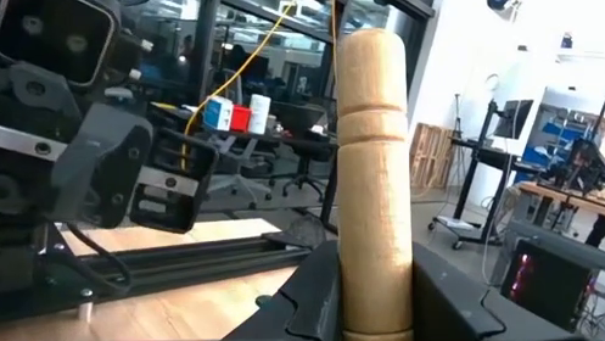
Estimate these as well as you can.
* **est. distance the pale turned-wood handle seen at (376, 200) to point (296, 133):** 2.8 metres.
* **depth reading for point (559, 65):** 4.4 metres.
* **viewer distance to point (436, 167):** 5.6 metres.
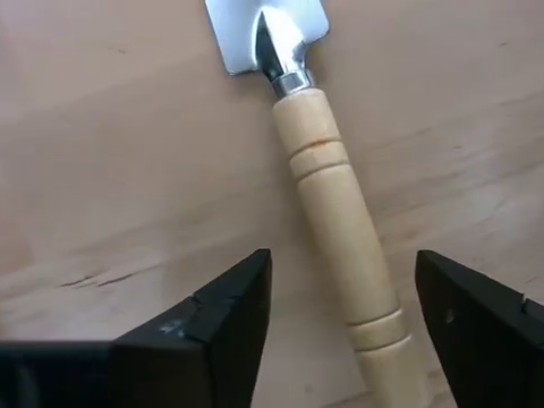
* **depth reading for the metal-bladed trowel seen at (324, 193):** 0.1 metres.
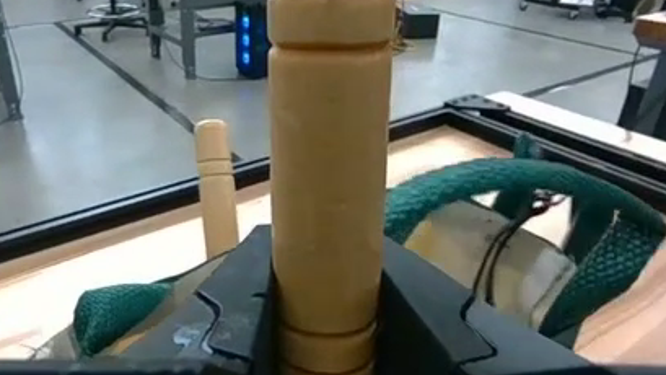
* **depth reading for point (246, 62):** 3.7 metres.
